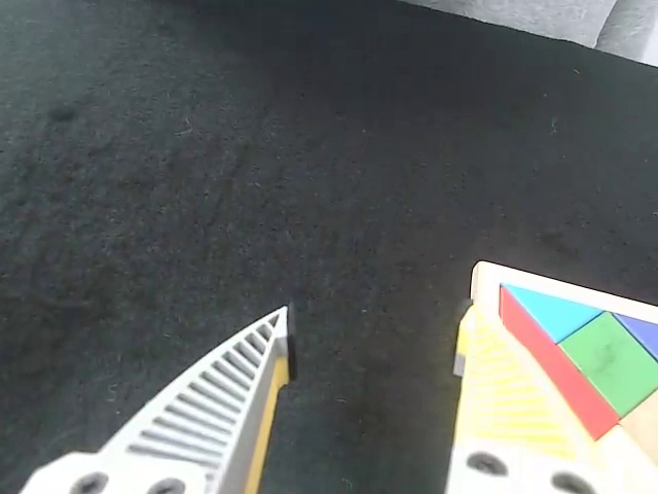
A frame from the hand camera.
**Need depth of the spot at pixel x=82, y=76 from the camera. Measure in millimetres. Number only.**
270

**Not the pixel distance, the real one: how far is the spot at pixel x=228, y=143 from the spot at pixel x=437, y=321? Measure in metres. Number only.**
0.142

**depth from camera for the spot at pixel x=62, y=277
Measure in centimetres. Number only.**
19.8

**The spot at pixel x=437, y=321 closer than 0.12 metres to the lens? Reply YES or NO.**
NO

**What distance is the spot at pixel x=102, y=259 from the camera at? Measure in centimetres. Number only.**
20.5

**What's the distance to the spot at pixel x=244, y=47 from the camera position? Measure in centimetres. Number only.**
30.6

